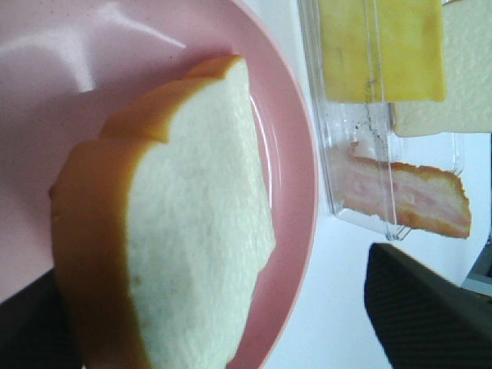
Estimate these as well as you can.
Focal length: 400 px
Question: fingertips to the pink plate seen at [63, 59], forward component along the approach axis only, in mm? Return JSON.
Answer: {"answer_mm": 53}

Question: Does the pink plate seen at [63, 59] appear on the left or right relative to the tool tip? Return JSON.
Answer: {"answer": "left"}

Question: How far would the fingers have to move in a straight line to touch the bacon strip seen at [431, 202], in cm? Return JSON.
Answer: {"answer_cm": 16.2}

